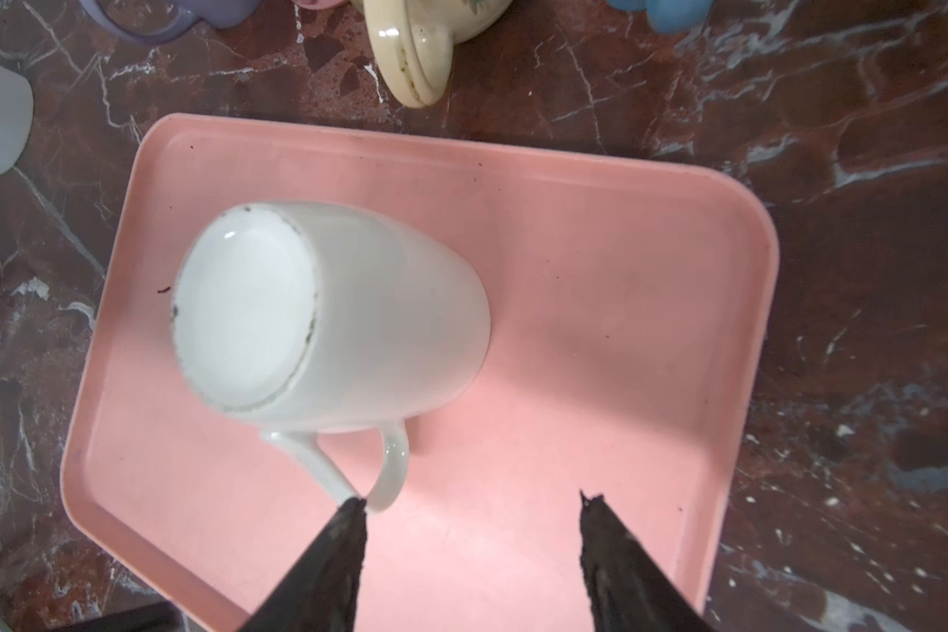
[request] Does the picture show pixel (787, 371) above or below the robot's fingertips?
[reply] Above
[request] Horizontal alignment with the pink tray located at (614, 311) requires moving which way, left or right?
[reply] Right
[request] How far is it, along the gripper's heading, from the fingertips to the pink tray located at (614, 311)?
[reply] ~8.3 cm
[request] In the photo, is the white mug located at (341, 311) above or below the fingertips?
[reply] Above
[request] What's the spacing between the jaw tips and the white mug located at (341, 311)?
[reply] ~5.7 cm
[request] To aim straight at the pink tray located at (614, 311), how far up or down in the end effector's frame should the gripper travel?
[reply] 0.9 cm up
